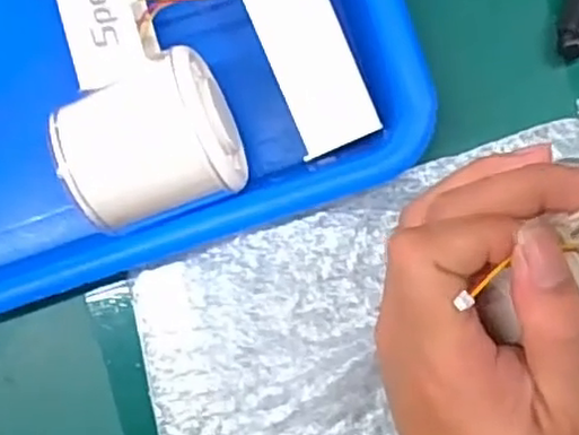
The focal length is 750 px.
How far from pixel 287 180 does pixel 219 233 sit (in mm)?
35

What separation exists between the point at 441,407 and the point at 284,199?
10.4 centimetres

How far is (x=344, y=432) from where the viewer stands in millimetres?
307

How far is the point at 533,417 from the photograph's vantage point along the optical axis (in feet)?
0.745

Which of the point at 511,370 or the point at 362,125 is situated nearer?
the point at 511,370

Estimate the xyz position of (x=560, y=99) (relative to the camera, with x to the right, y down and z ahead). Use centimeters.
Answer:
(11.0, -4.7, 30.7)

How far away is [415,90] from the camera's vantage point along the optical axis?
0.950 ft

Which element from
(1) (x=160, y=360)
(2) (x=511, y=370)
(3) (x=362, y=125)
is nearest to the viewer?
(2) (x=511, y=370)

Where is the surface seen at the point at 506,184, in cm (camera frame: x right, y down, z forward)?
(6.8, -1.0, 23.6)

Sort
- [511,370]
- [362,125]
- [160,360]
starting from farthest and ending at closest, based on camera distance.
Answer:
1. [160,360]
2. [362,125]
3. [511,370]

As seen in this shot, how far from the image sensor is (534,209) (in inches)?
9.28

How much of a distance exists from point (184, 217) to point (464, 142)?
11.8cm

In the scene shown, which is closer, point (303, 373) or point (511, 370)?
point (511, 370)

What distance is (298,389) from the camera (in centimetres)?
30.7

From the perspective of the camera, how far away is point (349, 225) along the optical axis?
12.26 inches

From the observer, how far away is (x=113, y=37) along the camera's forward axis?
0.292 m

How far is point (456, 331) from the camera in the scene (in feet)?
0.717

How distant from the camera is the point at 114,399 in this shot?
32.7 centimetres

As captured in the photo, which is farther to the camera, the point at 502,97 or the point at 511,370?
the point at 502,97

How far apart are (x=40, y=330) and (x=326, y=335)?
0.419ft

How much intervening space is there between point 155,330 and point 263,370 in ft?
0.168

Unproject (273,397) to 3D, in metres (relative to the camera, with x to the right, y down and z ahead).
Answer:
(-0.006, 0.075, 0.310)

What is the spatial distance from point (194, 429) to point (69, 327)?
72 mm
